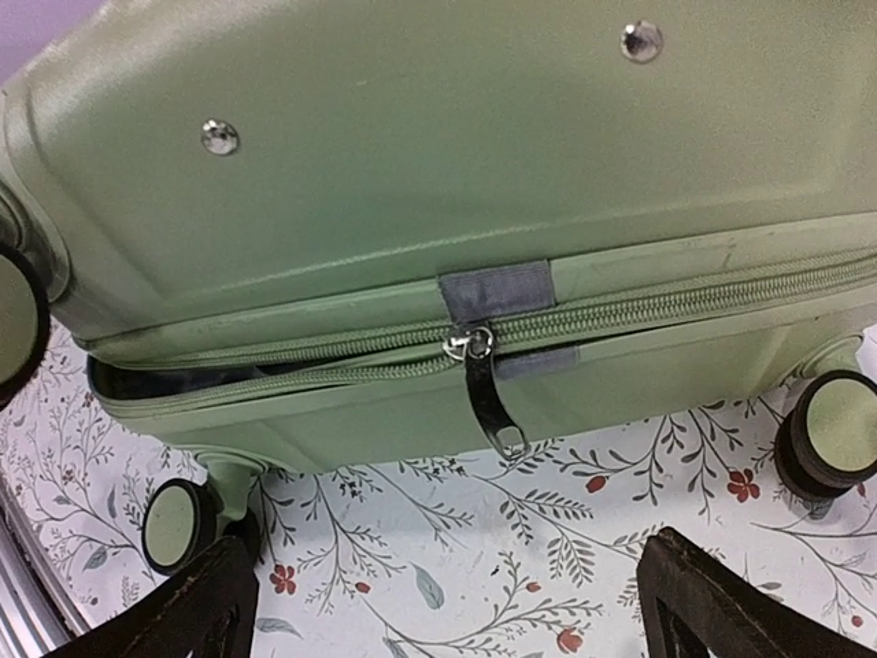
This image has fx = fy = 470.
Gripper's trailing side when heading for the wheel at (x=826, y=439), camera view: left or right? Left
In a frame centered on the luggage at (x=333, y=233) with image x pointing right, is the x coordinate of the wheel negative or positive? Positive
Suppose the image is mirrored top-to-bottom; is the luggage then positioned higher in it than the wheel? No
